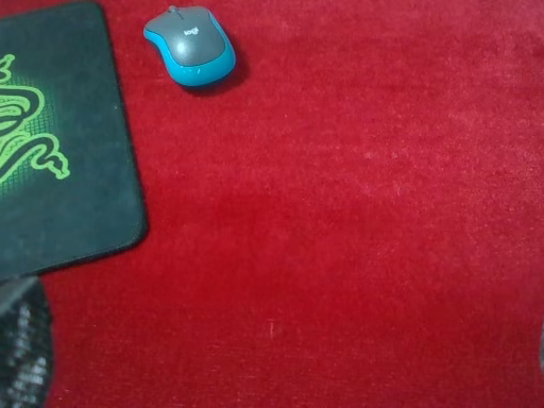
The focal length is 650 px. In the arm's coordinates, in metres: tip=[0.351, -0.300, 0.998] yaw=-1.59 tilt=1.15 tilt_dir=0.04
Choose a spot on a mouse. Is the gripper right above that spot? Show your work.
Mouse: pixel (189, 45)
Spot straight below the gripper: below the image
Error right in the image ≈ -0.074 m
Error up in the image ≈ 0.305 m
Image right, in the arm's axes = (cos(yaw), sin(yaw)) = (cos(-1.59), sin(-1.59)) = (-0.019, -1.000)
Image up, in the arm's axes = (-sin(yaw), cos(yaw)) = (1.000, -0.019)
Move = error right × image right + error up × image up = -0.074 × (-0.019, -1.000) + 0.305 × (1.000, -0.019) = (0.306, 0.068) m
Target = tip + move = (0.351, -0.300) + (0.306, 0.068) = (0.657, -0.232) m
Distance to move = √(0.306² + 0.068²) = 0.313 m
Lined up (within 0.02 m)? 0.313 ≥ 0.02, so no
